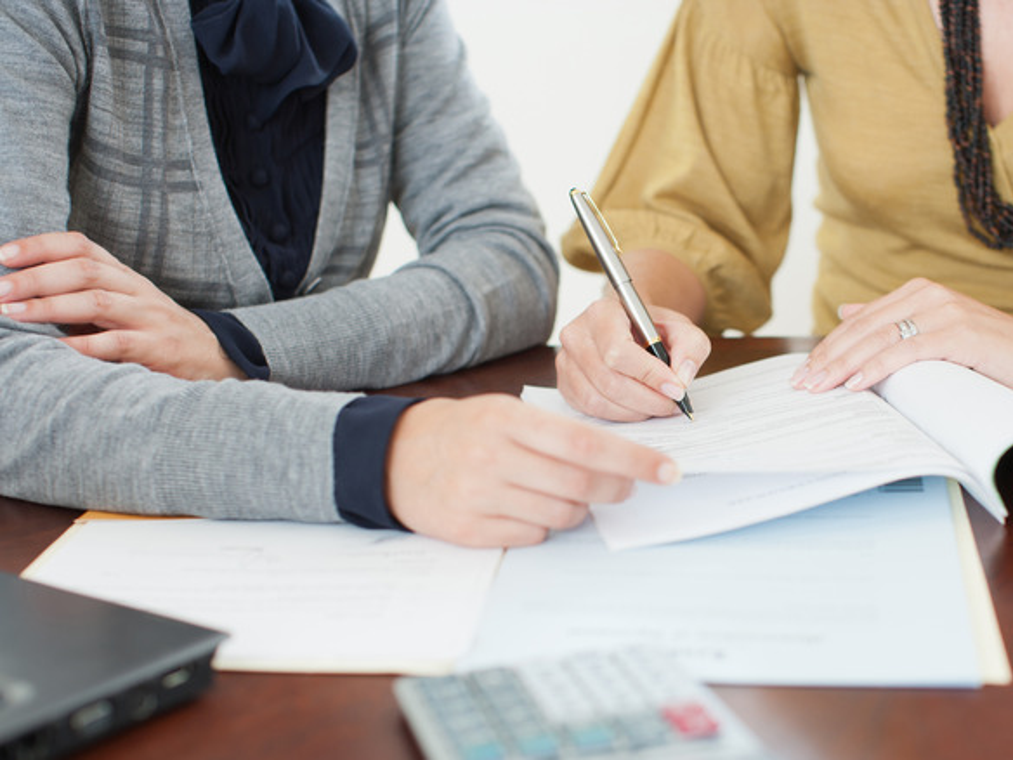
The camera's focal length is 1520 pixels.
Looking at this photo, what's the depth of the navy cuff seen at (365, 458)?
About 68.7 cm
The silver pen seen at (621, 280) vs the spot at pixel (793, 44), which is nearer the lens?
The silver pen seen at (621, 280)
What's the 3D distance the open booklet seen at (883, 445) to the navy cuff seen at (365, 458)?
About 24.3 cm
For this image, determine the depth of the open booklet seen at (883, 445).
About 72.8 cm
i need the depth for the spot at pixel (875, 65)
About 113.4 cm
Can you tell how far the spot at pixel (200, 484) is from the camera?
About 70.1 cm
